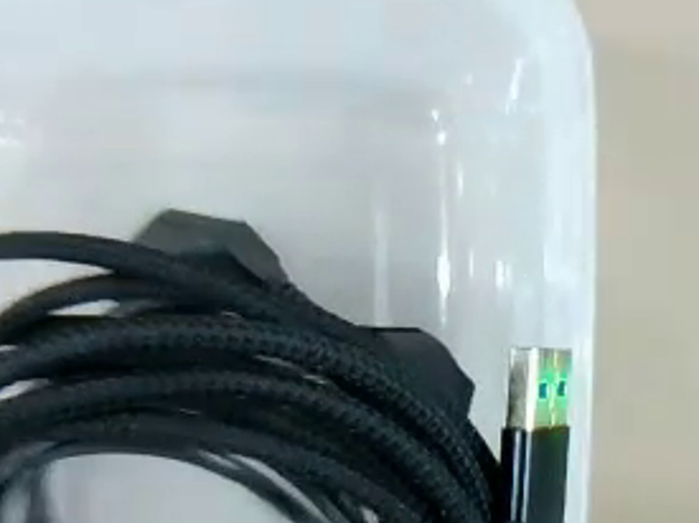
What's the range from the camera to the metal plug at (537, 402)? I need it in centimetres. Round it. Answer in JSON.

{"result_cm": 13}

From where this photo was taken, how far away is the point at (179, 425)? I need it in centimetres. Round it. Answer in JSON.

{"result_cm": 13}

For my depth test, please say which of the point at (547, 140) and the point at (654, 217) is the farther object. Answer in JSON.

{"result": "point at (654, 217)"}

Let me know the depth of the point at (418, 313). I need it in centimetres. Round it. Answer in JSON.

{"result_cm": 30}

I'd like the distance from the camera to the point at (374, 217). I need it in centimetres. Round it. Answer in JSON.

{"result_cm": 30}

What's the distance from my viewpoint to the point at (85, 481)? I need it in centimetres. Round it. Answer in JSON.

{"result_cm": 30}

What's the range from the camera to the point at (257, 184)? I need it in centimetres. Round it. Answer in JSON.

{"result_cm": 30}

